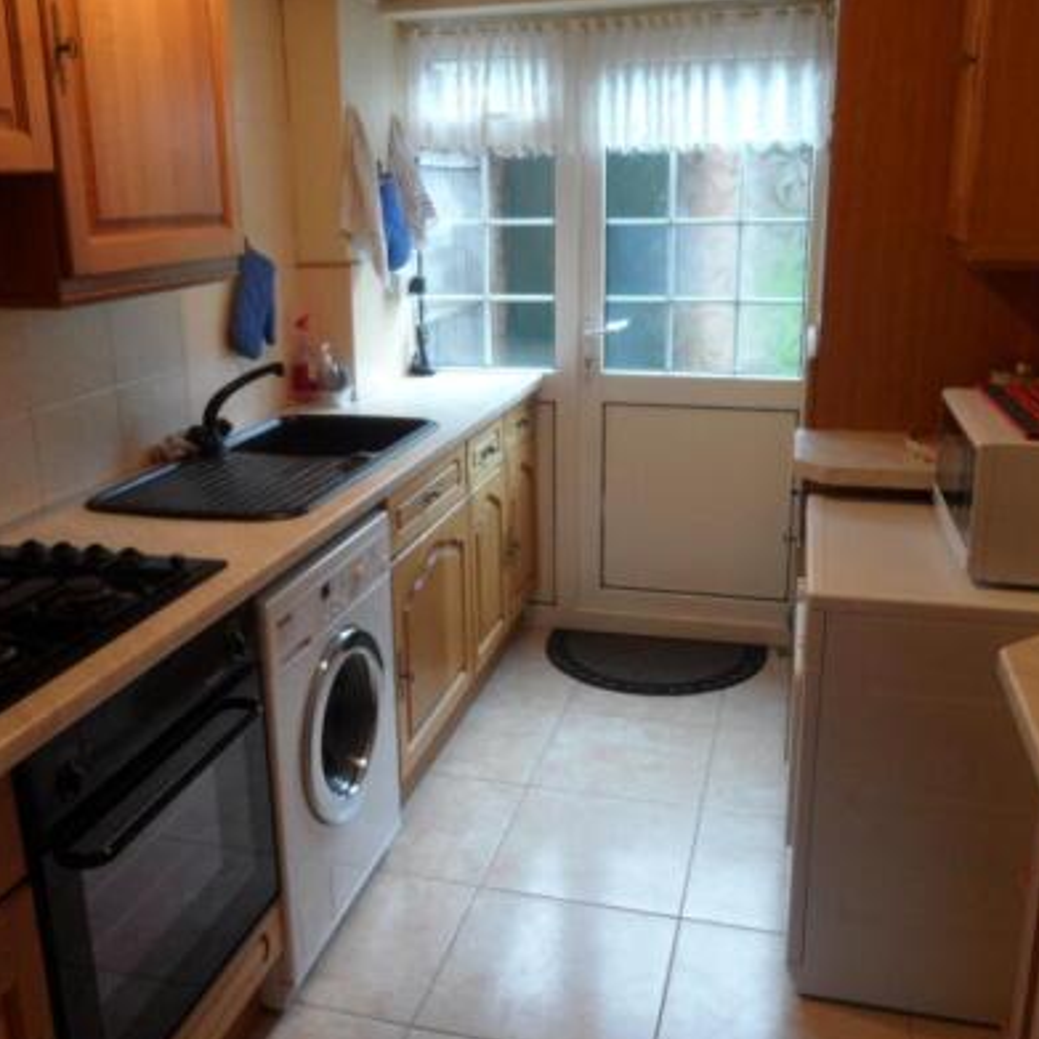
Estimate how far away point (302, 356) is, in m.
3.343
